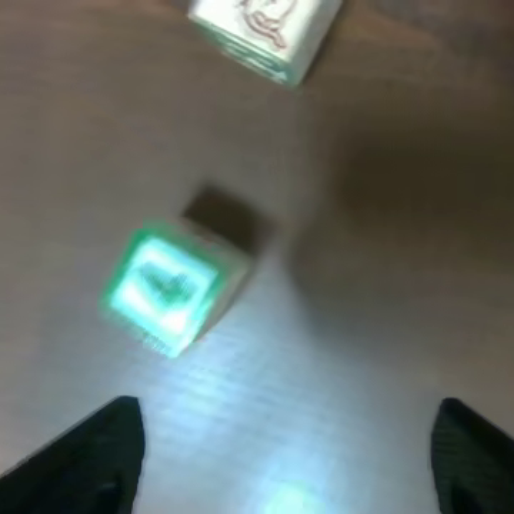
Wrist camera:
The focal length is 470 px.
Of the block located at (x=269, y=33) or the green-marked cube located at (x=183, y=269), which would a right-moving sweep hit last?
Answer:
the block
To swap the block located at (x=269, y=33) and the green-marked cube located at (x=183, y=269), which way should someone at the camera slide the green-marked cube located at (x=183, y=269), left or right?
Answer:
right
